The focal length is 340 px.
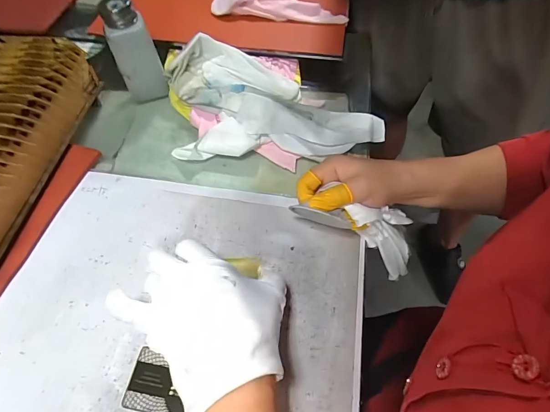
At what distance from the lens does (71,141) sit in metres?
0.447

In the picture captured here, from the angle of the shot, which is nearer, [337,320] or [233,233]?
[337,320]

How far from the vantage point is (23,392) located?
0.302 m

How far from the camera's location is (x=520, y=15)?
0.485 meters

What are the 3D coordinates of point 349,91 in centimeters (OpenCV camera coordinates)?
(13.4, -20.6, 61.4)

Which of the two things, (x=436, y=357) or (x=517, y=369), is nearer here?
(x=517, y=369)

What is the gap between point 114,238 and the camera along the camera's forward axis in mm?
380

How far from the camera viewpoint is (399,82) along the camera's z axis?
0.677 m

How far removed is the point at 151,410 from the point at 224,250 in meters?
0.154

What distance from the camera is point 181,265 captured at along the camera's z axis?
0.877 feet

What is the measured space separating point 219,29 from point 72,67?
390mm

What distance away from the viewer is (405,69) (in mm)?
642

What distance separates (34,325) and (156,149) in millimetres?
236

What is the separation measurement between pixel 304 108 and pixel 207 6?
16.25 inches

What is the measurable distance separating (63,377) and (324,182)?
29.5cm

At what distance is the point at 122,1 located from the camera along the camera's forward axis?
1.336ft

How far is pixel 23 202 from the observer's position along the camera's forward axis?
0.379 m

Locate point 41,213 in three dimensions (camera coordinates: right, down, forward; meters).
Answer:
(-0.267, 0.008, 0.394)

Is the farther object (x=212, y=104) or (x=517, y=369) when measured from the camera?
(x=212, y=104)

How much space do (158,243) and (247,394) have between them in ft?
0.716

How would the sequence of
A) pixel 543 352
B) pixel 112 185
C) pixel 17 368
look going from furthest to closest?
1. pixel 112 185
2. pixel 17 368
3. pixel 543 352

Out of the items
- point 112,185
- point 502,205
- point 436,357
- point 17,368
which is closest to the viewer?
point 436,357

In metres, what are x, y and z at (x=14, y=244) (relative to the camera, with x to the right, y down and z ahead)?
(-0.276, 0.040, 0.366)
